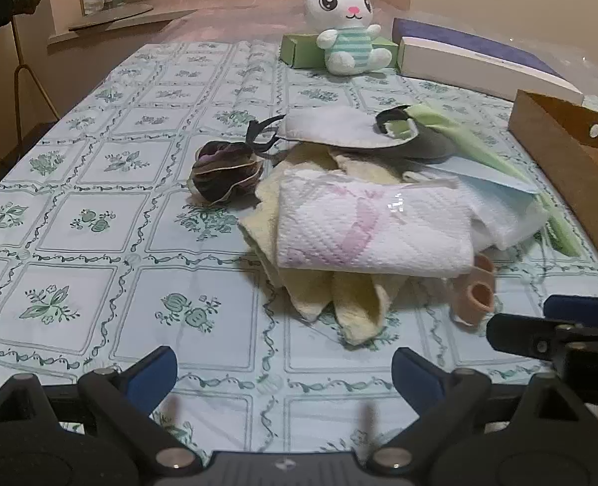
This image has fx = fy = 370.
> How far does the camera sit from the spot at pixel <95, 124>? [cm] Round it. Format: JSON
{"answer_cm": 38}
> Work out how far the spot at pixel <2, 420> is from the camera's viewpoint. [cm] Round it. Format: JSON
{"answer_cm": 6}
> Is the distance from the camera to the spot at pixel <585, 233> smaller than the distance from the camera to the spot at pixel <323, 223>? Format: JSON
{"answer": false}
